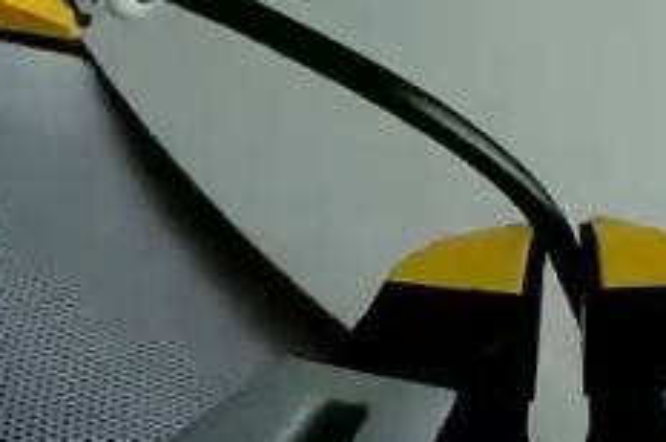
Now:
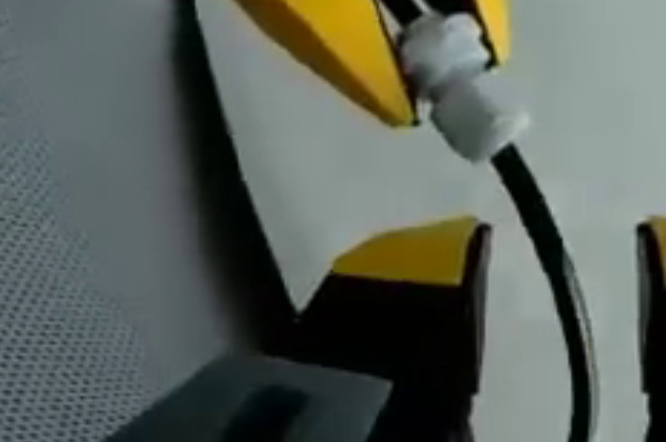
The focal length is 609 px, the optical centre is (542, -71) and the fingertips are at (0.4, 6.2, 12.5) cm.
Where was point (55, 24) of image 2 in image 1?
[2, 174]
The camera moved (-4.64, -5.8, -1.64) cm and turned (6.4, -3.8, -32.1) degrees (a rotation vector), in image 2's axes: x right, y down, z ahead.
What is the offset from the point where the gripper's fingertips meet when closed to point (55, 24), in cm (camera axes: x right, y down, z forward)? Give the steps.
Match in image 1: (2, 174)
Lens distortion: too large to triangulate
Depth by eye ≈ 20.6 cm
Right of the camera ≈ -21.8 cm
Down from the camera ≈ 4.3 cm
From the fingertips = (right, down, depth) - fingertips = (-21.8, 4.3, 20.6) - (0.4, 6.2, 12.5) = (-22.2, -1.9, 8.1) cm
Would the fingertips close on that exact spot? no
